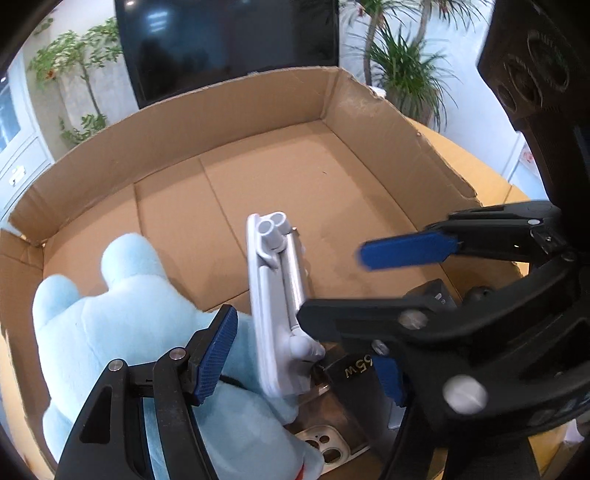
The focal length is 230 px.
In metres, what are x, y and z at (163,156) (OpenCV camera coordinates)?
(-0.155, -0.099, 0.218)

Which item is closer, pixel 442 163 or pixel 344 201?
pixel 442 163

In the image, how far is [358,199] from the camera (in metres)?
0.23

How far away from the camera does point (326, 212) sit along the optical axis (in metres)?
0.22

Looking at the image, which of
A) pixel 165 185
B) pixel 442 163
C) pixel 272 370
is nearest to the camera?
pixel 272 370

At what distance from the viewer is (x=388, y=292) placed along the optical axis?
188 mm

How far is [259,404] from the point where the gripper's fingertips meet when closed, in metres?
0.07

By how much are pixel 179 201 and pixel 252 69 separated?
1030 mm

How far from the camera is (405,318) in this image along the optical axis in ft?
0.20

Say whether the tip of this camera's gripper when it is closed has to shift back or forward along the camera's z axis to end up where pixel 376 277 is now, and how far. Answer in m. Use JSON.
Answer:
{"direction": "forward", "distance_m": 0.063}

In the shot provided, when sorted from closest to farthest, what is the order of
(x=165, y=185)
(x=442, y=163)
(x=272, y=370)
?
(x=272, y=370) < (x=442, y=163) < (x=165, y=185)

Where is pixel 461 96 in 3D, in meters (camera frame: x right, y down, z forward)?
(1.139, -1.001, 1.009)

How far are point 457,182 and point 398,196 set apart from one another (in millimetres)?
76

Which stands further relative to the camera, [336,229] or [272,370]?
[336,229]

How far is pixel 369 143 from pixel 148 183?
0.26 metres

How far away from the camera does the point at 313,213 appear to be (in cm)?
21.8

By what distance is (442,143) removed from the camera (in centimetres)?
46.2

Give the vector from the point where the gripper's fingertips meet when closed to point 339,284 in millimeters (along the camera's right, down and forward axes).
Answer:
(36, 2, 58)

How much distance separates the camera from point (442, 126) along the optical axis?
1285mm

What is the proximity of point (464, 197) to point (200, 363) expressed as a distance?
22.3 cm

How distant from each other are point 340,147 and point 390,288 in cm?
17.8

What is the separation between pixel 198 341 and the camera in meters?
0.08

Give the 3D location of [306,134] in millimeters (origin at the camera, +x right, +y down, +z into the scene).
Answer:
(13, -134, 265)

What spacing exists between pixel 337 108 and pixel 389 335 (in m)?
0.28

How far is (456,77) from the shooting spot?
3.056 ft

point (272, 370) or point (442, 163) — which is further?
point (442, 163)

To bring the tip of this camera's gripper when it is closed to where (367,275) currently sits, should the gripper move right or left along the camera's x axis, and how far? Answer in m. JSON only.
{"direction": "right", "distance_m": 0.063}
